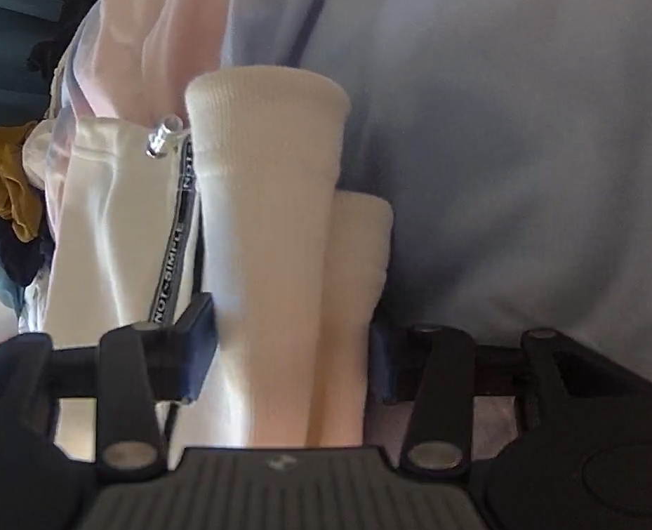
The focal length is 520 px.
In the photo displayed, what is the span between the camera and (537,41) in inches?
4.22

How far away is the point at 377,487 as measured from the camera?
0.056m

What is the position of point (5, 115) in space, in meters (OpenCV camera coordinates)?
(-0.885, -0.388, 1.211)

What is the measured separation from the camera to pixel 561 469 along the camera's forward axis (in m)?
0.056

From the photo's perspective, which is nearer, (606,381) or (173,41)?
(606,381)

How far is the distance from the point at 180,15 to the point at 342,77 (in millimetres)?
115

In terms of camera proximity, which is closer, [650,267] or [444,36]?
[650,267]

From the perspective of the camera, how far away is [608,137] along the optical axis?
3.77 inches

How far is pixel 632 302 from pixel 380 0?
121 millimetres

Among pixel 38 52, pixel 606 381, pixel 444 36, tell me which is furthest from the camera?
pixel 38 52

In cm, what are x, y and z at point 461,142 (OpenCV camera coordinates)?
(3.5, -3.0, 12.8)

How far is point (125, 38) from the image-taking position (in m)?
0.312

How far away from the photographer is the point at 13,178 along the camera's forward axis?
949mm

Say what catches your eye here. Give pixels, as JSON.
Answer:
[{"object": "folded cream sleeves", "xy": [276, 229]}]

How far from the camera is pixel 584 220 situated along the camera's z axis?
0.332ft

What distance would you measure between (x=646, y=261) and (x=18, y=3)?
157.5 cm

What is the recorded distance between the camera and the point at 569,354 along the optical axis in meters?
0.084

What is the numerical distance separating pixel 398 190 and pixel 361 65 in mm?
46
